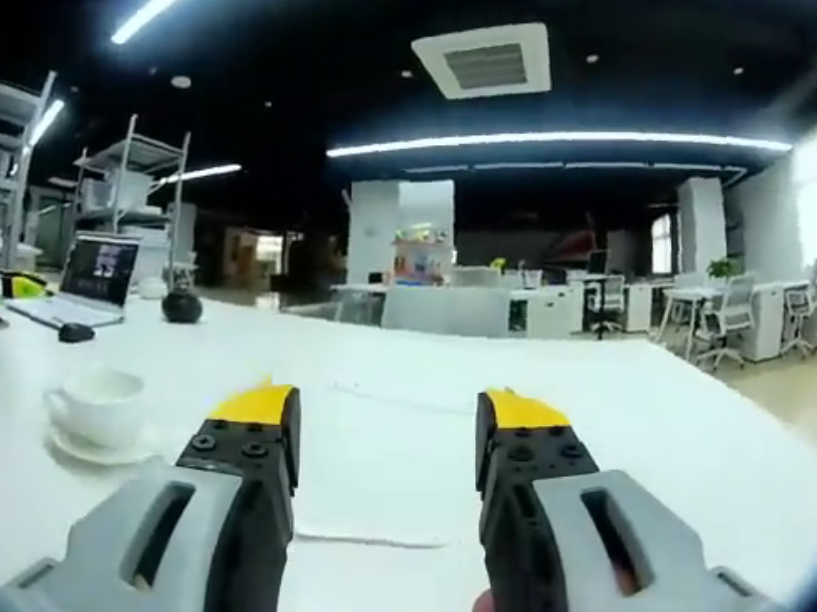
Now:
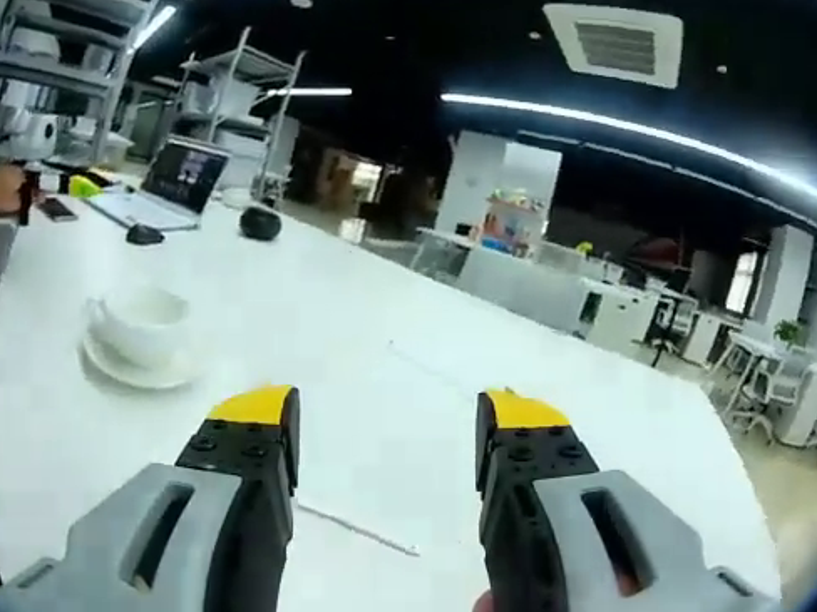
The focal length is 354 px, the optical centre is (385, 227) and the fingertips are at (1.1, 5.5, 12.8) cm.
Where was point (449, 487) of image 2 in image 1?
[436, 497]
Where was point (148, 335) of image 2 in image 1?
[112, 410]
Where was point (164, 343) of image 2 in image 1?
[129, 416]
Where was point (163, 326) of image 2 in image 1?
[125, 400]
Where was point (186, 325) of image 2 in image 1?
[145, 398]
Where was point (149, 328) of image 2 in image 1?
[112, 403]
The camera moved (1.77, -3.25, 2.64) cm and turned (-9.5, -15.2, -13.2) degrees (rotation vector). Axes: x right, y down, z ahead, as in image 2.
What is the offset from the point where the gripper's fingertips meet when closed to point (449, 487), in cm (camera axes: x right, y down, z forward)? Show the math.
Match in image 1: (436, 497)
Lens distortion: too large to triangulate
Estimated depth ≈ 27.0 cm
Right of the camera ≈ 6.2 cm
Down from the camera ≈ 25.2 cm
From the fingertips = (right, down, depth) - fingertips = (6.2, 25.2, 27.0) - (1.1, 5.5, 12.8) = (5.1, 19.7, 14.2) cm
Between the fingers? no
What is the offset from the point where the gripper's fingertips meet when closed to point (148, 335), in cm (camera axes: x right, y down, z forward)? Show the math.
Match in image 1: (112, 410)
Lens distortion: too large to triangulate
Estimated depth ≈ 26.0 cm
Right of the camera ≈ -21.7 cm
Down from the camera ≈ 9.9 cm
From the fingertips = (right, down, depth) - fingertips = (-21.7, 9.9, 26.0) - (1.1, 5.5, 12.8) = (-22.8, 4.4, 13.2) cm
Between the fingers? no
